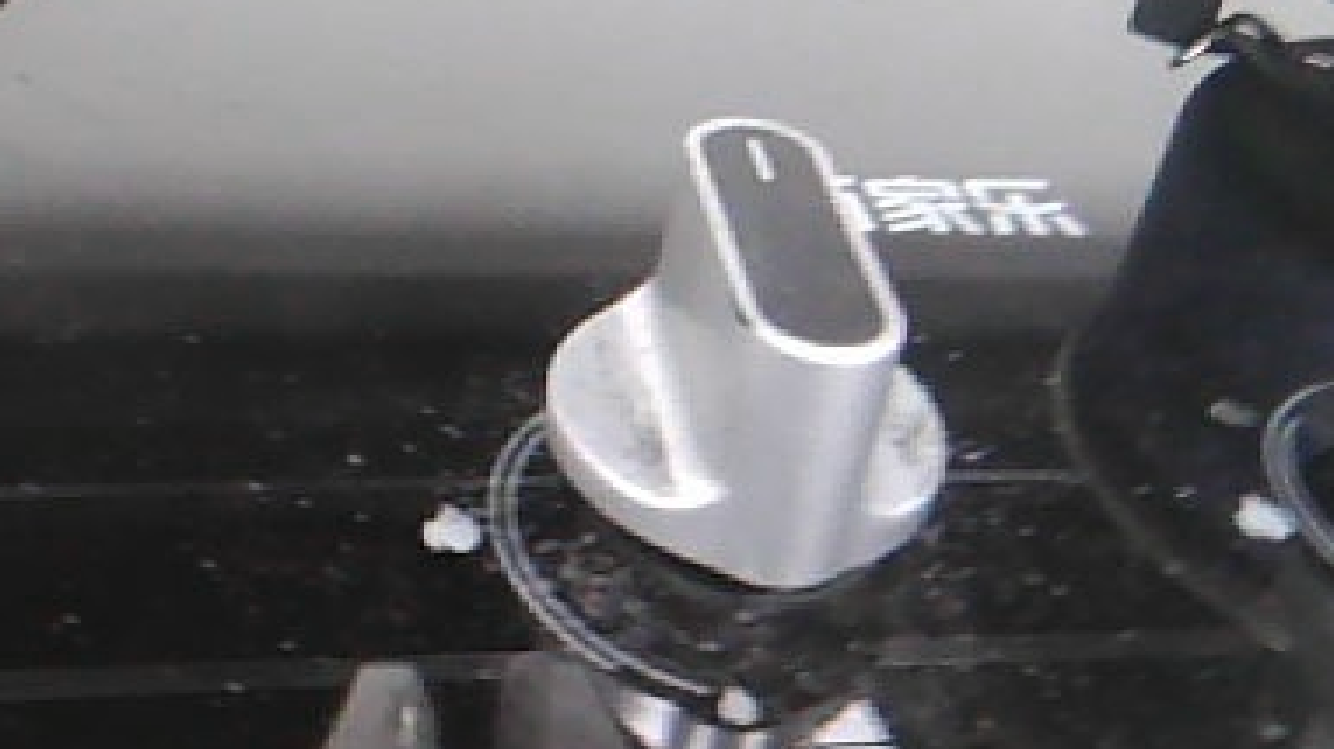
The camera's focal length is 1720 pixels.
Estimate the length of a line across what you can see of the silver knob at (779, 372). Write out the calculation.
Actual size ≈ 3.9 cm
Edge pixels: (639, 286), (946, 475)
Size in pixels = √((946 − 639)² + (475 − 286)²) = 361 px
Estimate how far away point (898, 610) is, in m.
0.188
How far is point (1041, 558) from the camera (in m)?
0.198
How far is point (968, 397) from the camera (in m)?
0.222
